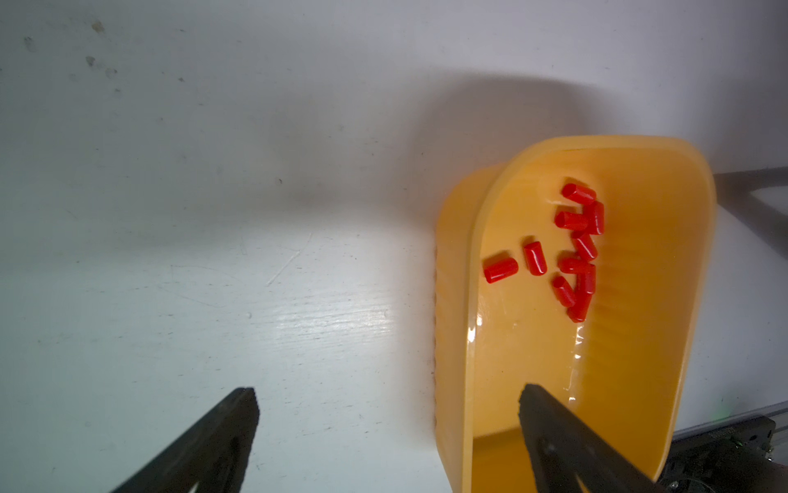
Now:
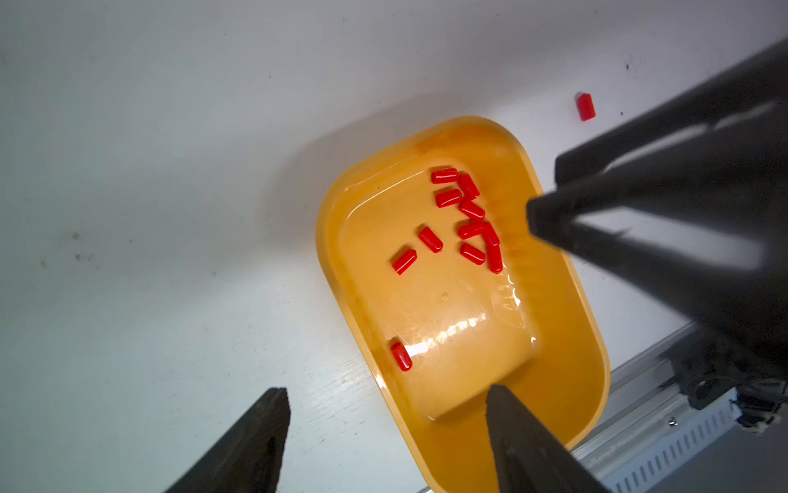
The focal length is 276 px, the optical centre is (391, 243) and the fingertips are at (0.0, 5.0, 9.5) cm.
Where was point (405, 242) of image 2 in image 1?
[507, 248]
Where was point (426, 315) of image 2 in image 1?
[489, 336]
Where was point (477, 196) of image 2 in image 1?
[599, 233]
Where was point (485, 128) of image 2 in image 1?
[685, 166]
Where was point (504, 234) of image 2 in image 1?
[603, 285]
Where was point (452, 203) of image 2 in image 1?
[571, 228]
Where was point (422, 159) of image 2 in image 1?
[564, 162]
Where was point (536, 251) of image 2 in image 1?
[640, 321]
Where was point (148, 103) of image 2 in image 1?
out of view
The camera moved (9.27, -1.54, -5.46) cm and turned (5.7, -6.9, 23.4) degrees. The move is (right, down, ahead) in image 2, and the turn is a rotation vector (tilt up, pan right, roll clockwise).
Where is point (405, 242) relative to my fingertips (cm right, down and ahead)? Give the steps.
Same point in image 1: (507, 248)
Lens distortion: small
Without the rotation = (507, 248) rotated by (-5.7, 6.9, -23.4) degrees = (545, 220)
Parallax in x = 545 - 405 = 140 px
Pixels from centre = 545 - 391 = 154 px
Depth = (focal length * move right - pixels from centre * move ahead) / parallax = (276 * 9.27 - 154 * (-5.46)) / 140 = (2558.52 - (-840.84)) / 140 = 3399.36 / 140 = 24.3 cm
Right of the camera = (x - centre x) * depth / focal length = (405 - 391) * 24.3 / 276 = 1.2 cm
Down from the camera = (y - centre y) * depth / focal length = (242 - 243) * 24.3 / 276 = -0.1 cm
Offset = (right, down, depth) - fingertips = (1.2, -0.1, 24.3) - (0.0, 5.0, 9.5) = (1.2, -5.1, 14.8) cm
Between the fingers? no
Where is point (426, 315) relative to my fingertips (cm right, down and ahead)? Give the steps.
Same point in image 1: (489, 336)
Lens distortion: small
Without the rotation = (489, 336) rotated by (-5.7, 6.9, -23.4) degrees = (570, 315)
Parallax in x = 570 - 426 = 144 px
Pixels from centre = 570 - 391 = 179 px
Depth = (focal length * move right - pixels from centre * move ahead) / parallax = (276 * 9.27 - 179 * (-5.46)) / 144 = (2558.52 - (-977.34)) / 144 = 3535.86 / 144 = 24.6 cm
Right of the camera ≈ 3.1 cm
Down from the camera ≈ 6.0 cm
Offset = (right, down, depth) - fingertips = (3.1, 6.0, 24.6) - (0.0, 5.0, 9.5) = (3.1, 1.0, 15.1) cm
Between the fingers? no
